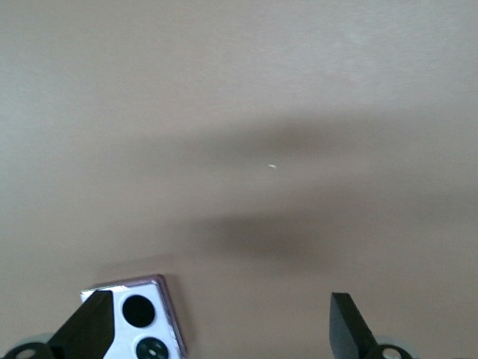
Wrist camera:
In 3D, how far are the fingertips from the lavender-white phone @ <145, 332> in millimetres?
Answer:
approximately 187 mm
